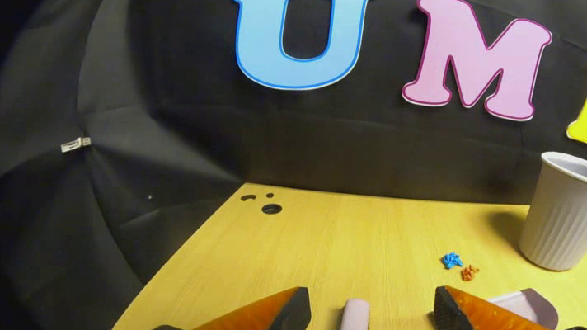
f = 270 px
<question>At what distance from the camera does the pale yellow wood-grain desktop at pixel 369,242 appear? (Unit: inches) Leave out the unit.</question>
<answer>20.8</answer>
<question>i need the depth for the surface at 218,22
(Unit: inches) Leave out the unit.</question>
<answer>22.7</answer>
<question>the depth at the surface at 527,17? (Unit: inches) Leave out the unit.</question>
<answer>13.3</answer>
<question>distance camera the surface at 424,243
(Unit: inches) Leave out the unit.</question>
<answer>19.7</answer>
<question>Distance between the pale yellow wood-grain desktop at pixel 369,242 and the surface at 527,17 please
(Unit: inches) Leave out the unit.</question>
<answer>28.6</answer>
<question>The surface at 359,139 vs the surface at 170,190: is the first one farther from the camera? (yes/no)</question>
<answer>No.</answer>
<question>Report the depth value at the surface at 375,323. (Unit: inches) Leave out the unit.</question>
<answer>12.7</answer>
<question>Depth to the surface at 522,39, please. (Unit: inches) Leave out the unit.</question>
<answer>14.4</answer>
